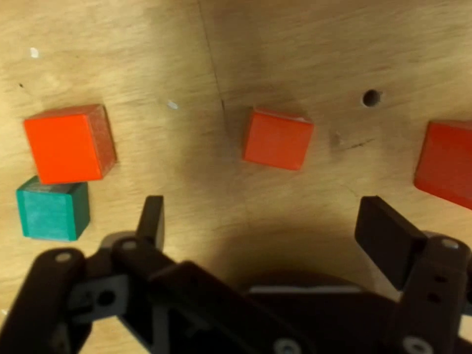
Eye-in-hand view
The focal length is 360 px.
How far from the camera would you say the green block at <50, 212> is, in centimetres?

21.3

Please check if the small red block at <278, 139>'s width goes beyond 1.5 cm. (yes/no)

Yes.

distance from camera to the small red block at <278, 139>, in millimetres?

192

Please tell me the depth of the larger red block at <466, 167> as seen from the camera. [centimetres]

18.3

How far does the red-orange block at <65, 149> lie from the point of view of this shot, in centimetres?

19.4

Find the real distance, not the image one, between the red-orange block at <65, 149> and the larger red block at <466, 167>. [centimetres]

20.8

